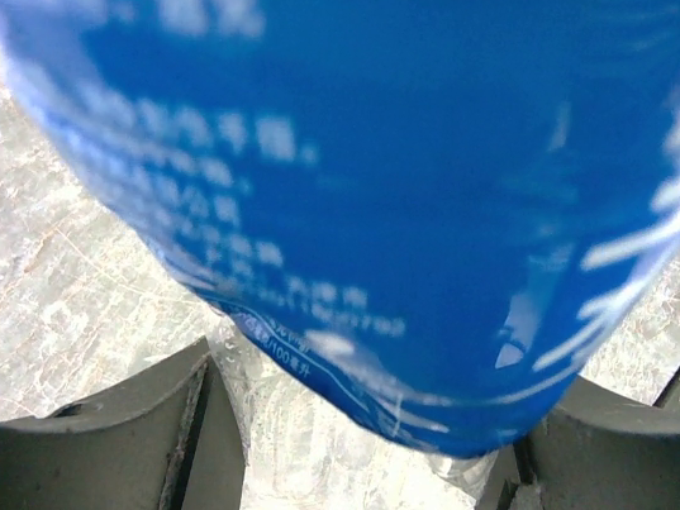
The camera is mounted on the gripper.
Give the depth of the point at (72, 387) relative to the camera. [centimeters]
41.5 centimeters.

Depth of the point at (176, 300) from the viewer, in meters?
0.444 meters.

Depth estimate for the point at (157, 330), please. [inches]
17.1 inches.

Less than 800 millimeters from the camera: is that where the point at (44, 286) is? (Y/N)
Y.

